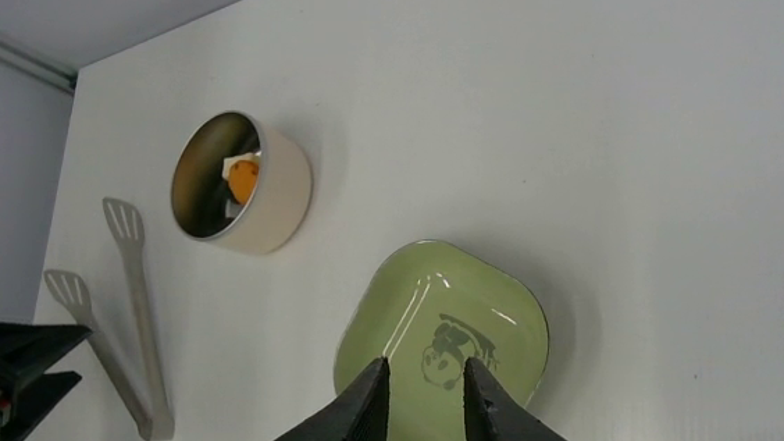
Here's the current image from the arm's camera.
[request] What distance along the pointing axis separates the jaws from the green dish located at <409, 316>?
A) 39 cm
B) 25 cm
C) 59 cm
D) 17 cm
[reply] D)
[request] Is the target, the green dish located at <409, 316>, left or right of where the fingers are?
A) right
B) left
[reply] B)
